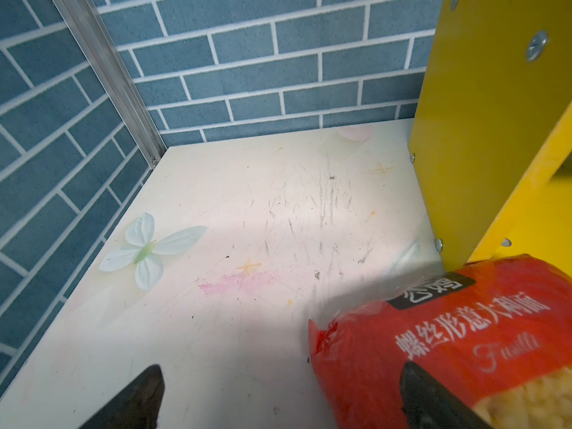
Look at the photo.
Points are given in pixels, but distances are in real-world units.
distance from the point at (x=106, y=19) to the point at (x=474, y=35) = 44 cm
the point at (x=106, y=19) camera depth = 36 cm
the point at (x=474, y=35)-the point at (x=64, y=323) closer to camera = the point at (x=474, y=35)
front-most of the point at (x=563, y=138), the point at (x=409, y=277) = the point at (x=563, y=138)
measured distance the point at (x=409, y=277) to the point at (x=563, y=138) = 12 cm
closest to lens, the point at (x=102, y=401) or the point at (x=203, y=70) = the point at (x=102, y=401)
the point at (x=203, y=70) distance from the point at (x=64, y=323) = 36 cm
